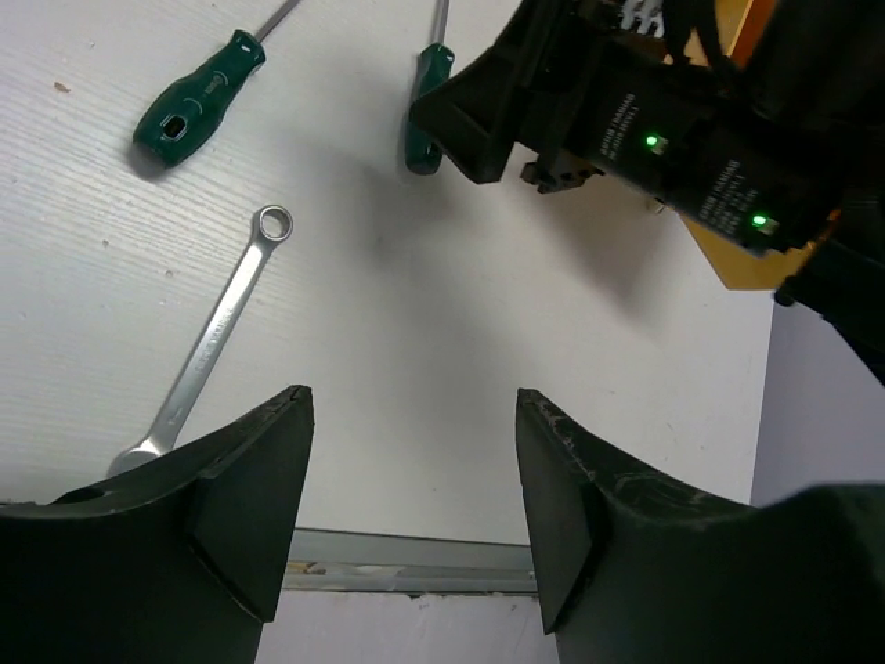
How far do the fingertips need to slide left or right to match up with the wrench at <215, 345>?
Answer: 0.124m to the left
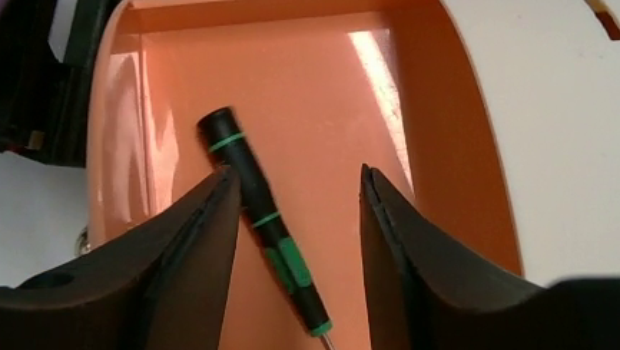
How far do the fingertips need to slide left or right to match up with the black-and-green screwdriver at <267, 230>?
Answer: 0.016m to the left
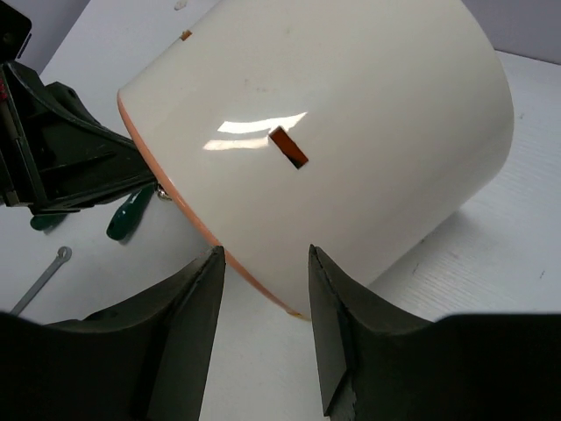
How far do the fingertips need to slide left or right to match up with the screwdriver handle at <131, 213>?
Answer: 0.208m to the left
